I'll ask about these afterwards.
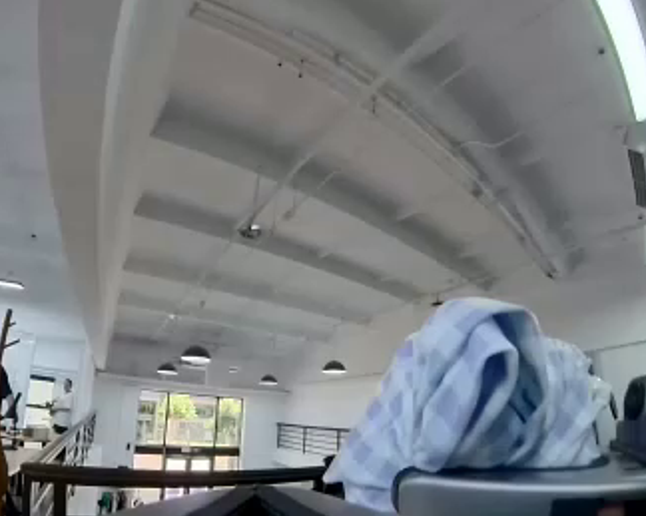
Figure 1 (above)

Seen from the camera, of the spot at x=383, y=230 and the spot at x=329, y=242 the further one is the spot at x=329, y=242.
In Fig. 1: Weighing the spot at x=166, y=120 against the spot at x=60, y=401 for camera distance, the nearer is the spot at x=166, y=120.
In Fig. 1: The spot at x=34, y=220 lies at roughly 3.13 meters from the camera.
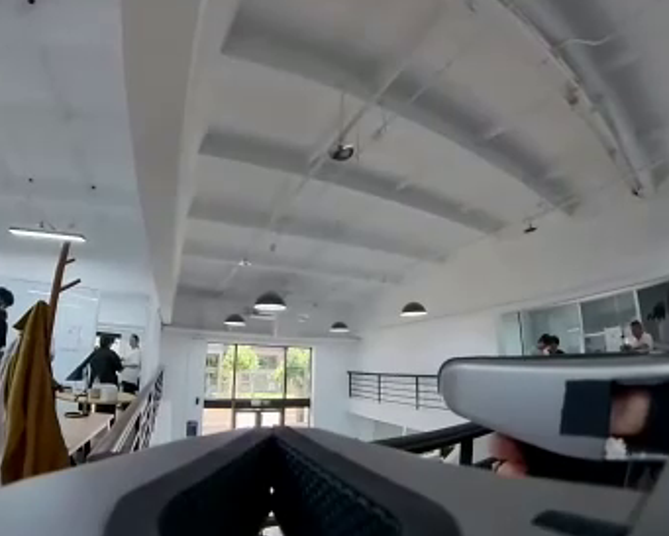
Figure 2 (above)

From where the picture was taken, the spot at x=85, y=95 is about 2.03 meters away.
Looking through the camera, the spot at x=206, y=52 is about 1.78 meters away.
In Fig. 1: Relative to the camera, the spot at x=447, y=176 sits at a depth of 3.29 meters.
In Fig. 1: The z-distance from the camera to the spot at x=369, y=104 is 2.19 meters.
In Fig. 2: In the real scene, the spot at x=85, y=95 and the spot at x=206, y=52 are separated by 1.49 meters, point to point.
